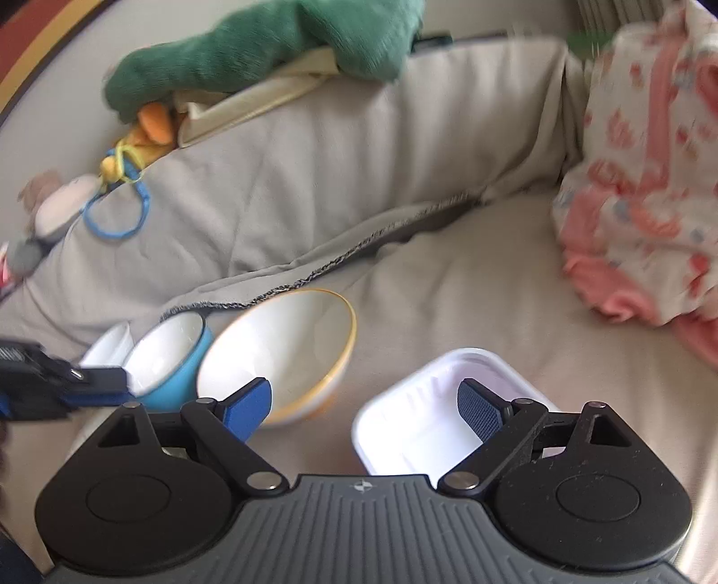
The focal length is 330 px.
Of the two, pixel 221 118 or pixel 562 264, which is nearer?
pixel 562 264

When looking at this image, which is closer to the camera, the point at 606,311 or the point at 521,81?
the point at 606,311

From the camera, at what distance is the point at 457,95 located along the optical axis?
1.435 feet

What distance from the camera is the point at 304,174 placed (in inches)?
19.13

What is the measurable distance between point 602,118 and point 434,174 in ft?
0.926

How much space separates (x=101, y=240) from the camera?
1.601 feet

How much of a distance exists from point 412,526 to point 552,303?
0.302m

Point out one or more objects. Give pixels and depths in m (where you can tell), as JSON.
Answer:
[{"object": "yellow-rimmed bowl", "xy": [278, 351], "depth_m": 0.319}, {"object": "blue ring", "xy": [117, 211]}, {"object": "green plush toy", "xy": [269, 50], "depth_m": 0.344}, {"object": "pink patterned cloth", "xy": [642, 180]}, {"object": "white rectangular tray", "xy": [431, 404], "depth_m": 0.240}]

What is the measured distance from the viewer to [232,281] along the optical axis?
539 millimetres

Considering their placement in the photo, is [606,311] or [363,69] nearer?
[606,311]

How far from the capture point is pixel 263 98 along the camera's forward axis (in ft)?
1.347

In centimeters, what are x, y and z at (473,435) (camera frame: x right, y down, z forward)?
(7.9, 9.5, 22.1)

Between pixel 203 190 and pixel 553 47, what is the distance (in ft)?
2.195

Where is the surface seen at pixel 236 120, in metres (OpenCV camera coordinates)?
(-0.197, -0.282, 0.432)

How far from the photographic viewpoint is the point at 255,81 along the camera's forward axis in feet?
1.288

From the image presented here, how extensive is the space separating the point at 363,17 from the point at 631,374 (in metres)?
0.497

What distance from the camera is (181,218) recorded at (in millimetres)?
489

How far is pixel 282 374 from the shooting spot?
31.4cm
